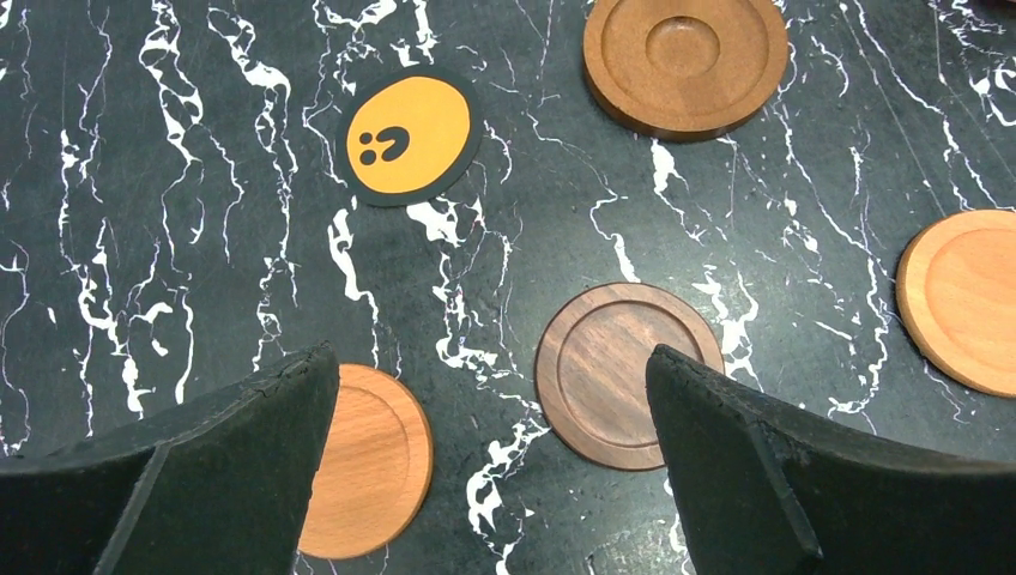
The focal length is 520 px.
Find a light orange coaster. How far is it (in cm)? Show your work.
Position in the image: (957, 266)
Edges: (956, 215), (956, 379)
Size in the image = 379 - 215 = 164 px
Real size ~ 8.1 cm
Depth = focal length * real size / size in the image = 520 * 8.1 / 164 = 25.7 cm
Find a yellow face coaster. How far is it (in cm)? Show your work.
Position in the image: (407, 143)
Edges: (343, 172), (477, 102)
Size in the image = sqrt((477 - 343)**2 + (172 - 102)**2) = 151 px
Real size ~ 8.5 cm
Depth = focal length * real size / size in the image = 520 * 8.5 / 151 = 29.3 cm
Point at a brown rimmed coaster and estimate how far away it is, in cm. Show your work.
Position in the image: (604, 332)
Edges: (572, 447), (670, 294)
Size in the image = sqrt((670 - 572)**2 + (447 - 294)**2) = 182 px
Real size ~ 8.8 cm
Depth = focal length * real size / size in the image = 520 * 8.8 / 182 = 25.1 cm
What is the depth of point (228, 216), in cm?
29.1
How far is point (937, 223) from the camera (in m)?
0.252
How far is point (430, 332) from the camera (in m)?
0.266
